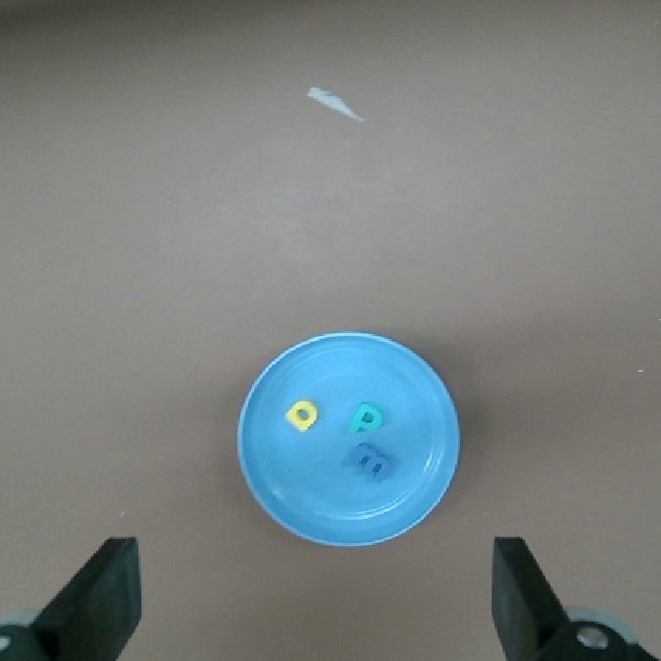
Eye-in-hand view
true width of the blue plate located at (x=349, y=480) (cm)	19.8
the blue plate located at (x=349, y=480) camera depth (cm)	55.9
